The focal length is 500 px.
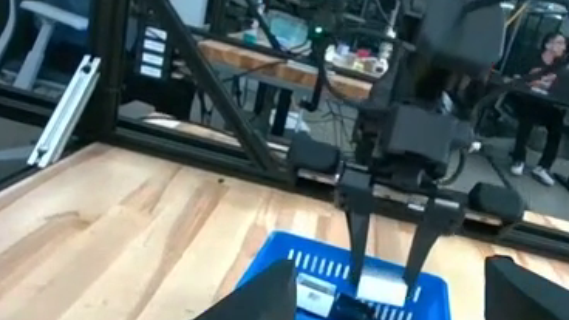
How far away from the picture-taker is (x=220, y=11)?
2.228m

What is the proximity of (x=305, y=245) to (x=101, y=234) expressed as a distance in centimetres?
19.1

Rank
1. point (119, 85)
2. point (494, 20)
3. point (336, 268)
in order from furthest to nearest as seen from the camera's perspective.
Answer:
1. point (119, 85)
2. point (336, 268)
3. point (494, 20)

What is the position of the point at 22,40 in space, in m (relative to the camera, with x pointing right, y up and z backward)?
(-0.931, 0.422, -1.988)

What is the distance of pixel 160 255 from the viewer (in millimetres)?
462

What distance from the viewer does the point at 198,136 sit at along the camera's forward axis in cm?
73.5

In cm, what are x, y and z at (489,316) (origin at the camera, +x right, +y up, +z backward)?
(4.1, -3.1, -9.5)

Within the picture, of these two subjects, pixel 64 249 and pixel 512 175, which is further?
pixel 512 175

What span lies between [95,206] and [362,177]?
28.8 centimetres

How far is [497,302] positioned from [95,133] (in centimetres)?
64.7

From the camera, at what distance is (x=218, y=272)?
45.6 cm

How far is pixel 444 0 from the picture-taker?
1.122ft

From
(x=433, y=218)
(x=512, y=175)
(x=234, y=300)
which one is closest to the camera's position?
(x=234, y=300)

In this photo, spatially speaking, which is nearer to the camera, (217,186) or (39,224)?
(39,224)

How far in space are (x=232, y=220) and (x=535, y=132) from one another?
13.850 ft

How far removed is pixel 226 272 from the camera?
45.9cm

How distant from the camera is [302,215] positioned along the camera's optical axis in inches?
23.85

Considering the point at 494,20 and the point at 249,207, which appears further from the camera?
the point at 249,207

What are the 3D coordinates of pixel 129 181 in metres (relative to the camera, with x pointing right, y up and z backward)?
(-0.172, -0.026, -0.596)

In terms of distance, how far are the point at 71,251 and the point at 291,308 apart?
390 mm

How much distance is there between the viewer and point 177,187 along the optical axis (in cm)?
60.5

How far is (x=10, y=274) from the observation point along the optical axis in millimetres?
399

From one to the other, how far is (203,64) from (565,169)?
4396 millimetres
